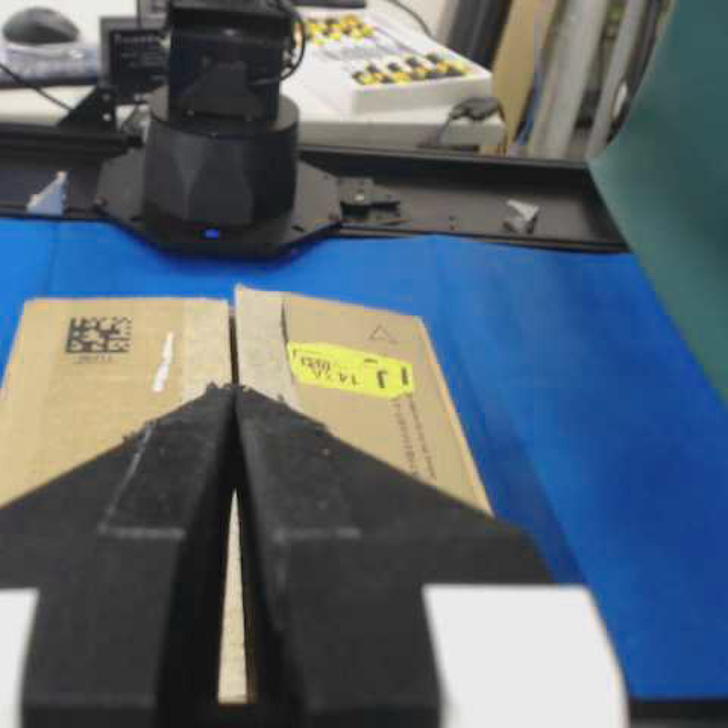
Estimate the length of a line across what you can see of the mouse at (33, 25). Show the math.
Real span ~ 8.5 cm
Opposite edges: (5, 25), (75, 25)
Span in pixels = 75 - 5 = 70 px
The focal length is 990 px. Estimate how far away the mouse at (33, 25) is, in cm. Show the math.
Depth = focal length * real span / span in pixels = 990 * 8.5 / 70 = 120.2 cm
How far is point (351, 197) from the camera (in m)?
0.871
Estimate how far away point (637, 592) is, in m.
0.515
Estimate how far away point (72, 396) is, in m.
0.437
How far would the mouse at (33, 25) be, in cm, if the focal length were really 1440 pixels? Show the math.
Depth = focal length * real span / span in pixels = 1440 * 8.5 / 70 = 174.9 cm
